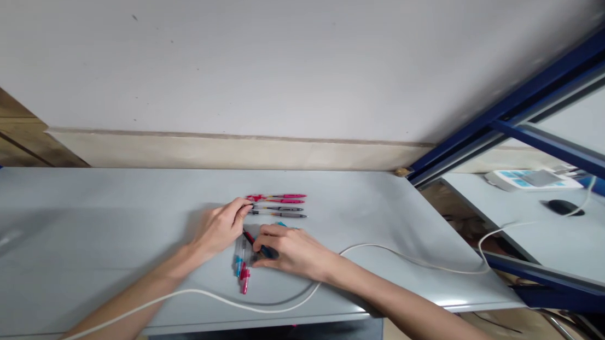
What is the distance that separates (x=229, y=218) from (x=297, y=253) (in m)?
0.121

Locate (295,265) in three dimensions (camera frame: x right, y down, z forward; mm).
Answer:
(-11, 184, 249)

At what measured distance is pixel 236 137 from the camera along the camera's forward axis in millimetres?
394

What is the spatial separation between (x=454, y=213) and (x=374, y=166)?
0.868 m

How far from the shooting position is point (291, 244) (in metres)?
0.253

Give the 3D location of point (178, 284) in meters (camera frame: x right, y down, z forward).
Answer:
(-0.180, 0.224, 0.217)

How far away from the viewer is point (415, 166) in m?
0.574

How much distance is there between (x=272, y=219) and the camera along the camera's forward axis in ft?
1.195

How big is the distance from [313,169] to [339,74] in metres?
0.692

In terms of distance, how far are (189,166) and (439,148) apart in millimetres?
665

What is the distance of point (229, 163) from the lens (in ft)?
1.472

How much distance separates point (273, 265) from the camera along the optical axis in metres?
0.263

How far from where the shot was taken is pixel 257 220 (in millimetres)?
355

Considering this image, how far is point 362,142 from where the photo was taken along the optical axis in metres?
0.483

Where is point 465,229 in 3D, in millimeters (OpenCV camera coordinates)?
(913, 457, 1201)

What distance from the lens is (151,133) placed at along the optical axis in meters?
0.334

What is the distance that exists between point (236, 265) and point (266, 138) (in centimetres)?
35.0
